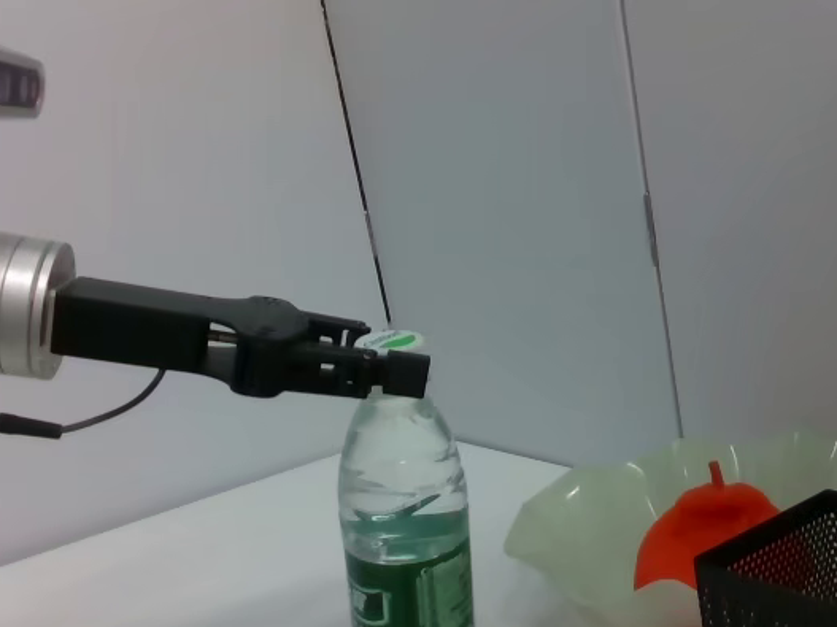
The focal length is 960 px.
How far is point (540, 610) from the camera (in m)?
0.546
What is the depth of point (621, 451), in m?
0.721
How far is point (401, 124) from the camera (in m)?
0.841
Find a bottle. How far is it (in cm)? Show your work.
Location: (405, 527)
Endpoints: (345, 554), (470, 544)
Size in pixels = √((470 − 345)² + (554 − 544)²) = 125 px
Actual size ≈ 5.7 cm
Depth = focal length × actual size / size in pixels = 960 × 5.7 / 125 = 43.8 cm
